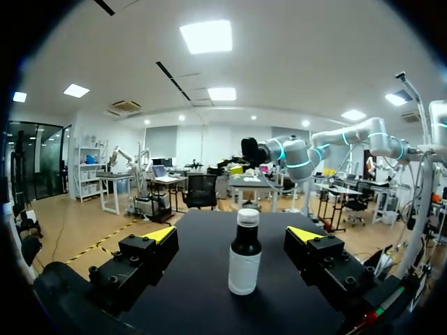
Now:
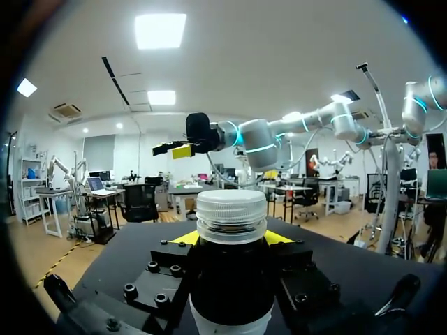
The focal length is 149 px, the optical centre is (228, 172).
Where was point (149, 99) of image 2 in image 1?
[210, 95]
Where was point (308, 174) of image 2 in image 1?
[365, 176]
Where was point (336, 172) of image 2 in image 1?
[389, 178]
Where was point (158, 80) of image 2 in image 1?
[217, 79]
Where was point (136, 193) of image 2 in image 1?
[198, 181]
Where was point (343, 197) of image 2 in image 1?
[393, 207]
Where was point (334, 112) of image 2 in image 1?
[371, 129]
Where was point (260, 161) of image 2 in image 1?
[296, 175]
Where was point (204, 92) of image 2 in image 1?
[263, 89]
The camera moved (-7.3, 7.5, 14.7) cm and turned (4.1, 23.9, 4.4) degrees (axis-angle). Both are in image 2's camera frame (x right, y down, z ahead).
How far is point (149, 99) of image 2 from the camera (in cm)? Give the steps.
Match in image 1: (210, 95)
Lens distortion: too large to triangulate
Depth ≈ 211.5 cm
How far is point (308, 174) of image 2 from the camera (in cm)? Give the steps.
Match in image 1: (365, 176)
Lens distortion: too large to triangulate
Depth ≈ 477.8 cm
